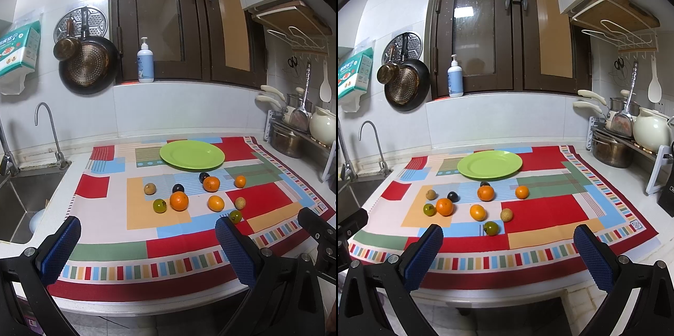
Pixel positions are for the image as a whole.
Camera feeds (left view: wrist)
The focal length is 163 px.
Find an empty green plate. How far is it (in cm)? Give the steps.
Pixel: (192, 154)
Edges: (159, 151), (225, 158)
Span in pixels = sqrt((225 - 159)^2 + (158 - 151)^2) = 66 px
Actual span ≈ 21.6 cm
Distance from the camera = focal length * actual span / span in pixels = 163 * 21.6 / 66 = 53.3 cm
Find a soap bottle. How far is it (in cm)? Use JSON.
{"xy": [145, 62], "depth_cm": 48.8}
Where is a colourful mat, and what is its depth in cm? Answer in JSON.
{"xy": [107, 240], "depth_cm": 26.8}
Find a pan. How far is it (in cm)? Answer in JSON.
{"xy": [88, 65], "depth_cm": 43.2}
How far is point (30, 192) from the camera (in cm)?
55.6
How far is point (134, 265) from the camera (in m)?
0.225
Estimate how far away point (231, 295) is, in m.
0.163
